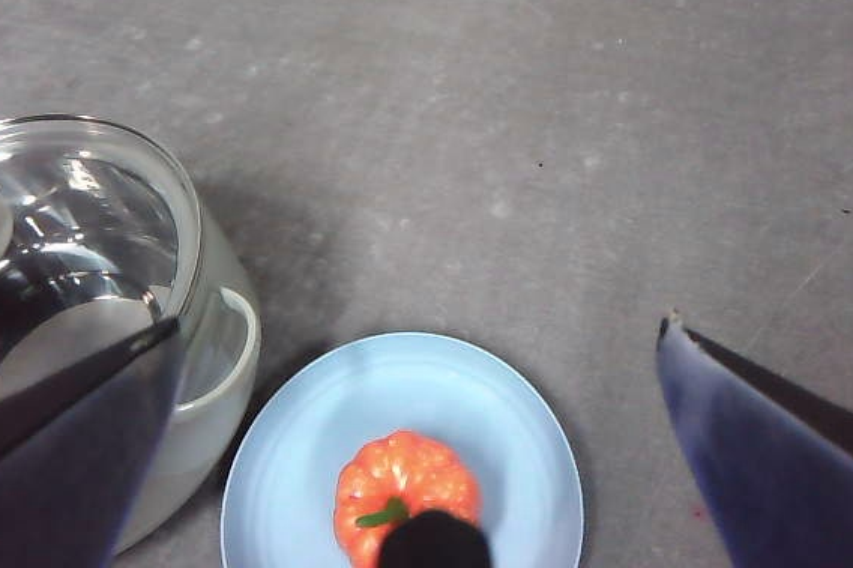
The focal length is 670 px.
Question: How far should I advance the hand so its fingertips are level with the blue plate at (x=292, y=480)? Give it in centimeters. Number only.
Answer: 20.5

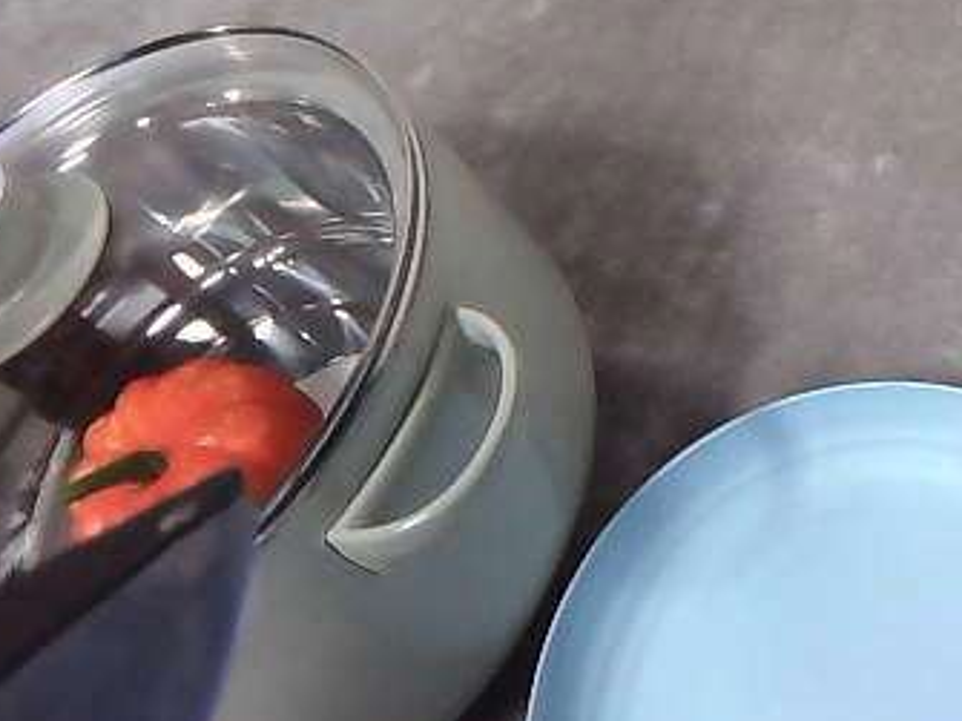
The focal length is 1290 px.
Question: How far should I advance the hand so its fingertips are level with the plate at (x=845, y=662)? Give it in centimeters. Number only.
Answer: 19.8

